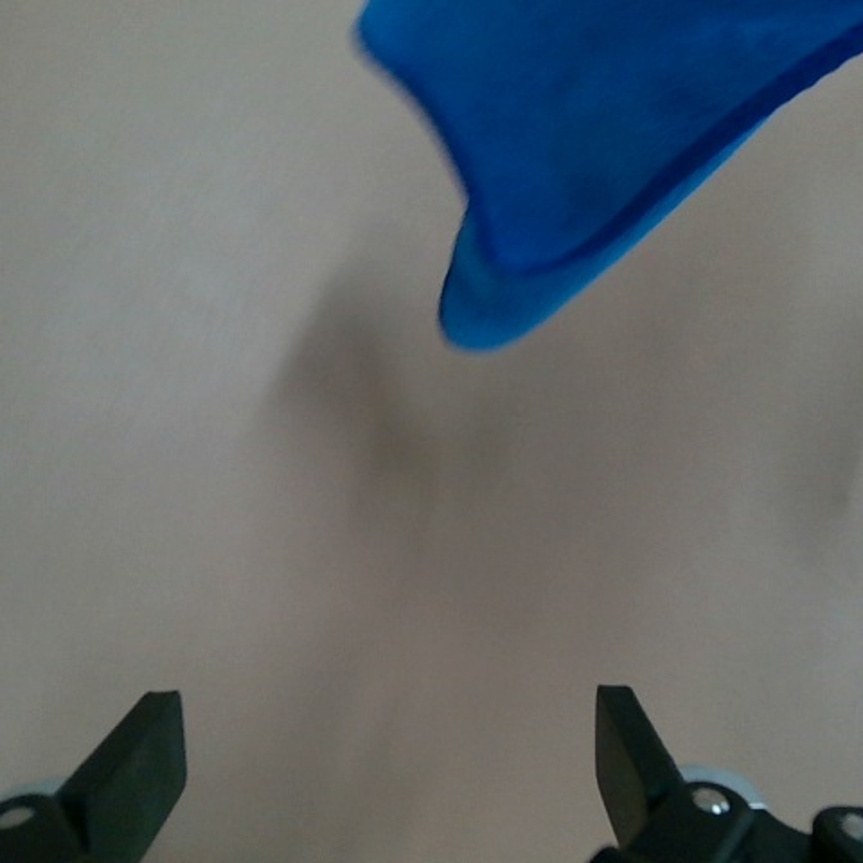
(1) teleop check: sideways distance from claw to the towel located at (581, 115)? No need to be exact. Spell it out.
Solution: right: two inches
